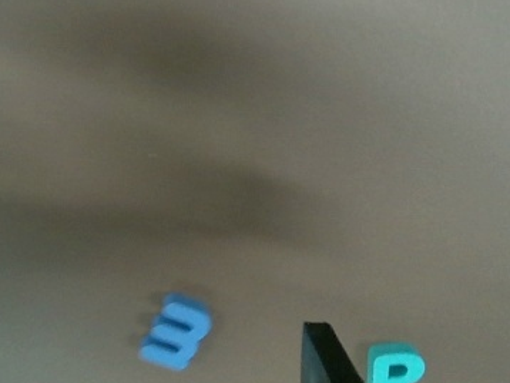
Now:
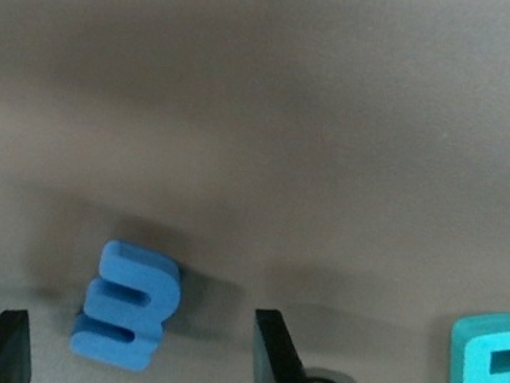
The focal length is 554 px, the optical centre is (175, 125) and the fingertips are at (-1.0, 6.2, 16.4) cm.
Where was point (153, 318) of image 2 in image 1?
[192, 339]
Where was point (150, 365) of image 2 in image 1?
[187, 366]
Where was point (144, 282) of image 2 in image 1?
[190, 318]
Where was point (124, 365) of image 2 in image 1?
[171, 366]
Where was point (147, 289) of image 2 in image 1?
[191, 322]
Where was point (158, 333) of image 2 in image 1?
[195, 348]
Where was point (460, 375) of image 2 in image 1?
[371, 379]
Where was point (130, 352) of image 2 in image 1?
[176, 359]
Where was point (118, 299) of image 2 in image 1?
[173, 328]
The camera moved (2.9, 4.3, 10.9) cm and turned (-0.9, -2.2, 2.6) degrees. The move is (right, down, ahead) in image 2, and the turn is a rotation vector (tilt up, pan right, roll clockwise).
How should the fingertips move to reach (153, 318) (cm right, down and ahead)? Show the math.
Match in image 1: (192, 339)
Lens distortion: small
With the camera's turn undone = (192, 339) rotated by (0.9, 2.2, -2.6) degrees = (223, 328)
Disparity in x = 223 - 153 = 70 px
Pixels from centre = 223 - 175 = 48 px
Depth = (focal length · move right - pixels from centre · move ahead) / disparity = (554 · 2.9 - 48 · 10.9) / 70 = (1606.6 - 523.2) / 70 = 1083.4 / 70 = 15.5 cm
Right of the camera = (x - centre x) · depth / focal length = (153 - 175) · 15.5 / 554 = -0.6 cm
Down from the camera = (y - centre y) · depth / focal length = (318 - 125) · 15.5 / 554 = 5.4 cm
From the fingertips = (right, down, depth) - fingertips = (-0.6, 5.4, 15.5) - (-1.0, 6.2, 16.4) = (0.4, -0.8, -0.9) cm
Between the fingers? yes
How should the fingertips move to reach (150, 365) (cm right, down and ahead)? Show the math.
Match in image 1: (187, 366)
Lens distortion: small
With the camera's turn undone = (187, 366) rotated by (0.9, 2.2, -2.6) degrees = (219, 355)
Disparity in x = 219 - 150 = 69 px
Pixels from centre = 219 - 175 = 44 px
Depth = (focal length · move right - pixels from centre · move ahead) / disparity = (554 · 2.9 - 44 · 10.9) / 69 = (1606.6 - 479.6) / 69 = 1127 / 69 = 16.3 cm
Right of the camera = (x - centre x) · depth / focal length = (150 - 175) · 16.3 / 554 = -0.7 cm
Down from the camera = (y - centre y) · depth / focal length = (365 - 125) · 16.3 / 554 = 7.1 cm
From the fingertips = (right, down, depth) - fingertips = (-0.7, 7.1, 16.3) - (-1.0, 6.2, 16.4) = (0.3, 0.9, -0.1) cm
Between the fingers? yes
